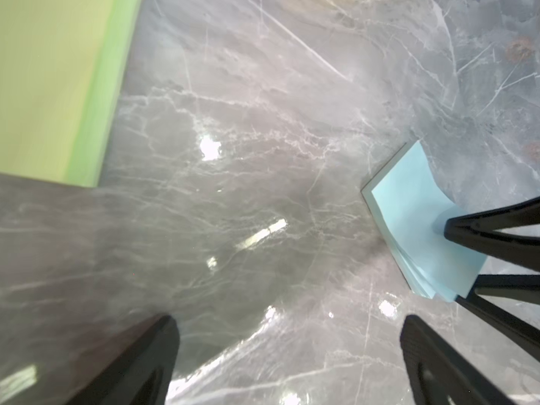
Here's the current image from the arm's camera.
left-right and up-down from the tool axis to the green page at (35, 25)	left 6.6 cm / up 9.3 cm
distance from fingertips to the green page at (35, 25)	11.5 cm
